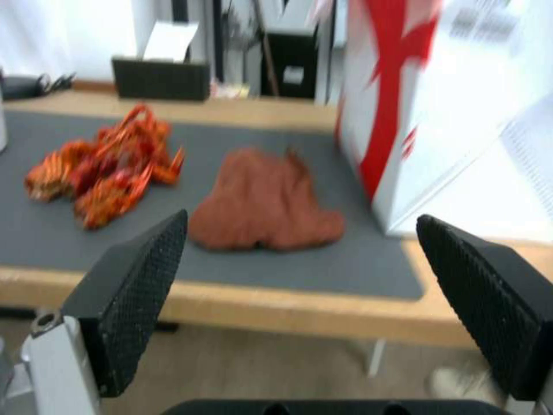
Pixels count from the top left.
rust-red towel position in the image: (265,202)
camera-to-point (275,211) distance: 11.6 inches
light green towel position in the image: not in view
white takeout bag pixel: (461,98)
